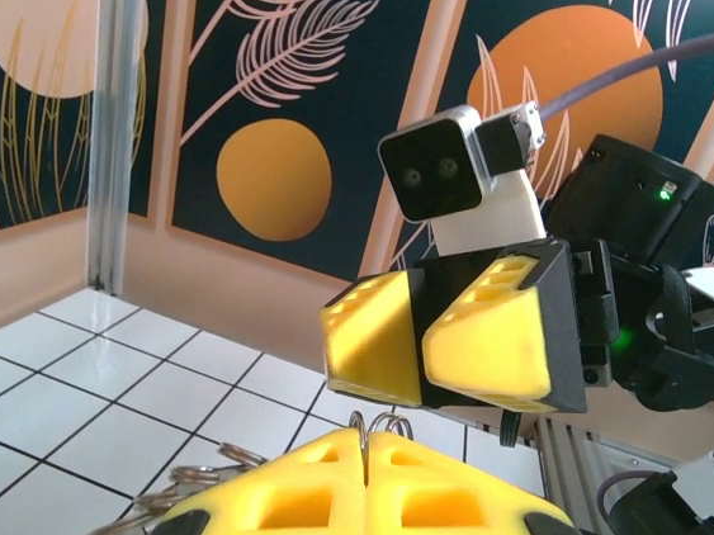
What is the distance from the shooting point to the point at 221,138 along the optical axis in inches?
28.82

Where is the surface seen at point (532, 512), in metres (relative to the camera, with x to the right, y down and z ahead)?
(0.022, 0.031, 0.063)

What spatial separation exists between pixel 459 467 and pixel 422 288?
151 millimetres

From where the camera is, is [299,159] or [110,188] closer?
[299,159]

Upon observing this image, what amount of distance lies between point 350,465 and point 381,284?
135 mm

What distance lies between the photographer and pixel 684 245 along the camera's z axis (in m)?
0.267

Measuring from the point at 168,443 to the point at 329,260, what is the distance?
1.120ft

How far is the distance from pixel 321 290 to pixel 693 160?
20.33 inches

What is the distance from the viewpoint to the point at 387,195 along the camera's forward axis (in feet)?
2.315

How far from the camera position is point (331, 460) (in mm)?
80

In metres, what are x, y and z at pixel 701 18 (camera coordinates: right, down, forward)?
(0.386, -0.279, 0.562)

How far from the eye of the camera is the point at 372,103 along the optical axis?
67.0 centimetres

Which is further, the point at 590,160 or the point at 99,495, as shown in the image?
the point at 99,495

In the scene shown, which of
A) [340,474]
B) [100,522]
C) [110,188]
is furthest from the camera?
[110,188]

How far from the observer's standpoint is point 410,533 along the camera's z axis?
0.060m

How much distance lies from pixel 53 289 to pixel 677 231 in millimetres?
788

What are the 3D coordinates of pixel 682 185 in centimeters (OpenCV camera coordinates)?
(15.8, -4.0, 24.2)

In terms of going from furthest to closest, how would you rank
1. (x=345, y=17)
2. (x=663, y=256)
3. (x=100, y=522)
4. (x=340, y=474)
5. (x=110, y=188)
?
(x=110, y=188), (x=345, y=17), (x=100, y=522), (x=663, y=256), (x=340, y=474)

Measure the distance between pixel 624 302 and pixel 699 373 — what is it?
0.055 metres

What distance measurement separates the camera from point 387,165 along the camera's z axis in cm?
23.1

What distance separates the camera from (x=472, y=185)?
0.699ft

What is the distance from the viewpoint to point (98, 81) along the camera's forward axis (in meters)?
0.709
